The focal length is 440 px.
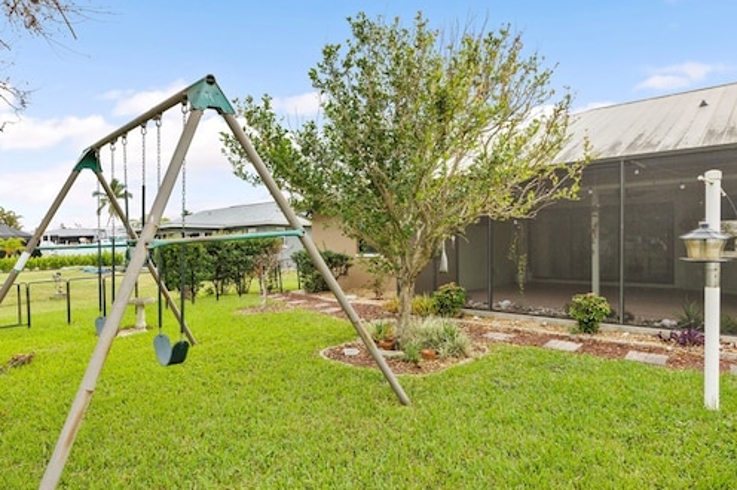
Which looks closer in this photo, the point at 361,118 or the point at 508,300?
the point at 361,118

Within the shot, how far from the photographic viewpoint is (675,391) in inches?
177

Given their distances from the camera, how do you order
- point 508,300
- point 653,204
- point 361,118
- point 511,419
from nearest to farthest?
1. point 511,419
2. point 361,118
3. point 653,204
4. point 508,300

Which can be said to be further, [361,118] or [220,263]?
[220,263]

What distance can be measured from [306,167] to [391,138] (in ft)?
4.01

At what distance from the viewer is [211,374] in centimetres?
524

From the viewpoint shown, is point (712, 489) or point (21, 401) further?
point (21, 401)

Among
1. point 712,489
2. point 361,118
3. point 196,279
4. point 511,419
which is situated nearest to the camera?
point 712,489

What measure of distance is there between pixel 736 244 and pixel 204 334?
7.29 m

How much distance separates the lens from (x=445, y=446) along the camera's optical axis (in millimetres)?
3382

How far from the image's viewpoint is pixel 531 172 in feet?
20.7

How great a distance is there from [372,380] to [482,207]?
3015 mm

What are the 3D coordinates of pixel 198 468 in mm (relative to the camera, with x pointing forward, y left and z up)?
(3080, 1219, -1596)

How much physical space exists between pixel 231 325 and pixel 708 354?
6.98 metres

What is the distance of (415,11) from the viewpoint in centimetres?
553

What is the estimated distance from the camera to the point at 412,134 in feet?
17.8

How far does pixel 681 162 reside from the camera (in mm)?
7200

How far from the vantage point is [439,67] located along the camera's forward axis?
5366 millimetres

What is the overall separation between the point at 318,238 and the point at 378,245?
30.7 feet

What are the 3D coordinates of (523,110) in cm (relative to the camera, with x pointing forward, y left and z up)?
(623, -213, 186)

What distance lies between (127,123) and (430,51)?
12.0ft

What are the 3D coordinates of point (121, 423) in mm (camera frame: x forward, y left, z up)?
(3854, 2234, -1612)

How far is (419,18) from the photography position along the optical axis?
216 inches
